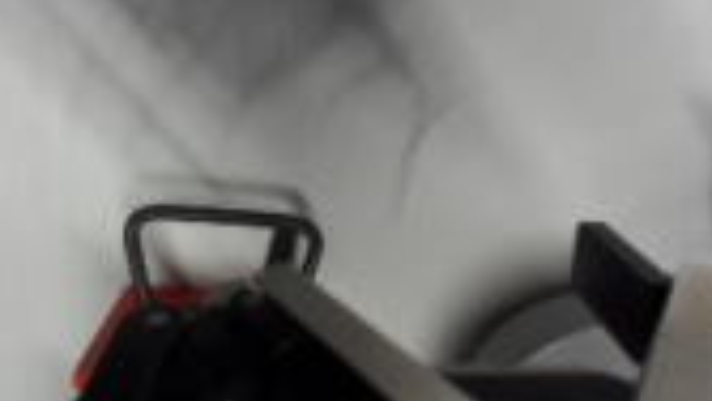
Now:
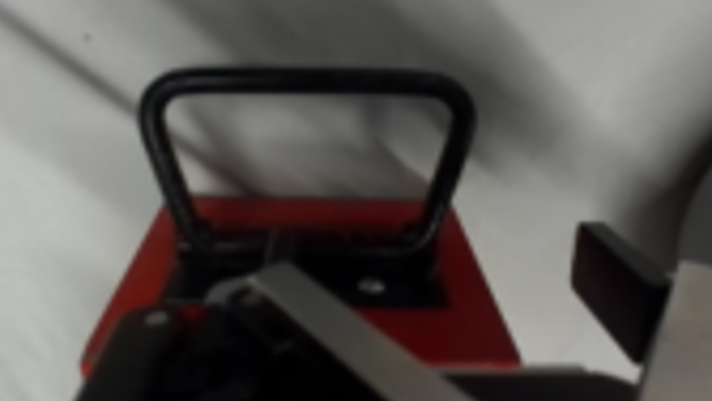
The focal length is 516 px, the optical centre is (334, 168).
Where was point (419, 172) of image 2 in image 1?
hidden
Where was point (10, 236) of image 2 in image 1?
[14, 340]
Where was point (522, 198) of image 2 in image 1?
hidden
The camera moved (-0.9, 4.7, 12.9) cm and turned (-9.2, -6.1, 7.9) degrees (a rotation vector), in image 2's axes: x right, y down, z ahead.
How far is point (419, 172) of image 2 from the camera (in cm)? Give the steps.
Same point in image 1: hidden, so can't triangulate
Estimated depth ~ 21.3 cm
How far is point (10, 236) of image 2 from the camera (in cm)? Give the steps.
Same point in image 1: (14, 340)
Lens distortion: small
With the camera's turn undone = (14, 340) rotated by (9.2, 6.1, -7.9) degrees = (115, 280)
Disparity in x = 115 - 10 = 105 px
Pixels from centre = 115 - 334 = -219 px
Depth = (focal length * move right - pixels from centre * move ahead) / disparity = (516 * (-0.9) - (-219) * 12.9) / 105 = (-464.4 - (-2825.1)) / 105 = 2360.7 / 105 = 22.5 cm
